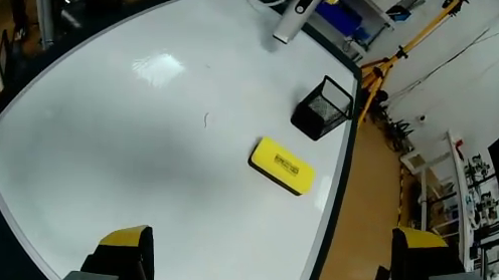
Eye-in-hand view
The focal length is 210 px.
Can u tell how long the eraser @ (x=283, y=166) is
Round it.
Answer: Approximately 0.11 m
